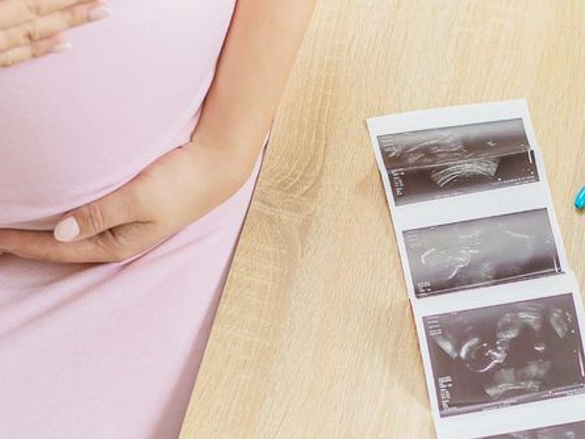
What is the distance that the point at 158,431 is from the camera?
1.10 m

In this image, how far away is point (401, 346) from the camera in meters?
1.00

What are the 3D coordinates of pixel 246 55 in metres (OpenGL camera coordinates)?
(-0.04, 0.16, -1.08)

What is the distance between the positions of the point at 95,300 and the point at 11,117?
0.75 feet

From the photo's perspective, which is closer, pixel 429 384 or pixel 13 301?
pixel 429 384

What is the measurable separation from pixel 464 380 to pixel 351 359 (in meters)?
0.10

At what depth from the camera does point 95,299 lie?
1.14 meters

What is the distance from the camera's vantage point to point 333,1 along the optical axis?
1.19m

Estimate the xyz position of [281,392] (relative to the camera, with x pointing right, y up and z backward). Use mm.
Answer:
(-9, -153, -985)

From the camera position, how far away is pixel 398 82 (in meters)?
1.13

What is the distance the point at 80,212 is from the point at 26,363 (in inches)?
6.5

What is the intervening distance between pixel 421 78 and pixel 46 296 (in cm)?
44

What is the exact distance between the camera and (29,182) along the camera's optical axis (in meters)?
1.04

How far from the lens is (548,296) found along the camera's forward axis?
101 cm

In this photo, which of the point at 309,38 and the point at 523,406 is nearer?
the point at 523,406

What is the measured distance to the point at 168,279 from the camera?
1.12 metres

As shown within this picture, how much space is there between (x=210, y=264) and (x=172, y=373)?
0.11 m

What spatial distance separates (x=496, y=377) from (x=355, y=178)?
0.24 m

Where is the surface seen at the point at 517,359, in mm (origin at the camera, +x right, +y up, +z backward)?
(204, -128, -990)

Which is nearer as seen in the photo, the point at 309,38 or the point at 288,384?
the point at 288,384

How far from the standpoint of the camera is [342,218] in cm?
106
